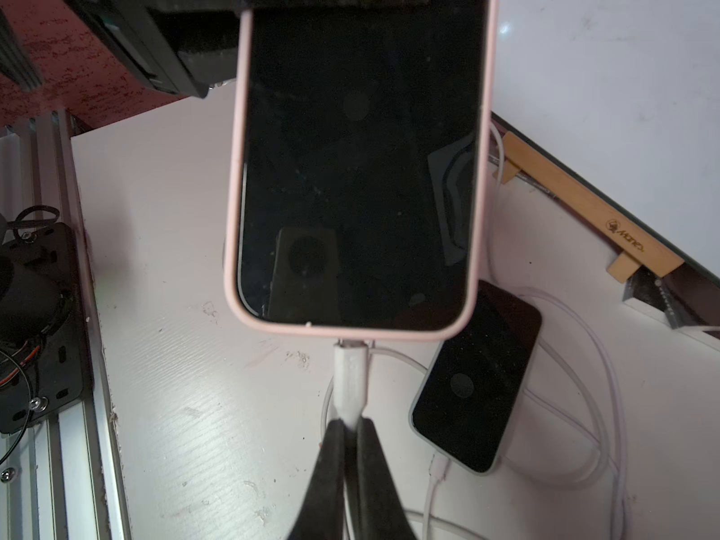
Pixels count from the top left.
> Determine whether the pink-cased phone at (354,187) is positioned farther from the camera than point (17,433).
nope
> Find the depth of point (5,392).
25.8 cm
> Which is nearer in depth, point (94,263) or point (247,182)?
point (247,182)
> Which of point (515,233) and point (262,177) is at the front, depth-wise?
point (262,177)
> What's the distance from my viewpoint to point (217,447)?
25.8 cm
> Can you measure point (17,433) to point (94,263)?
15.8 cm
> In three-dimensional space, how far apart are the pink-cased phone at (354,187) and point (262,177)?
2.5 cm
